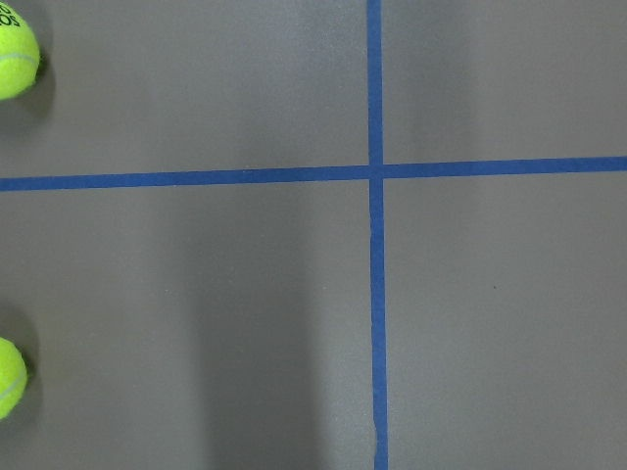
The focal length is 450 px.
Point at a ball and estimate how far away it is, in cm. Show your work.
Pixel: (14, 376)
Edges: (13, 344), (13, 407)
Apparent size = 407 − 344 = 63 px
Physical size ≈ 4.5 cm
Depth = focal length × physical size ÷ apparent size = 450 × 4.5 ÷ 63 = 32.1 cm
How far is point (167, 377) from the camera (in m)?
0.342
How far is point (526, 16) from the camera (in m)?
0.311
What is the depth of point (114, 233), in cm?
34.1
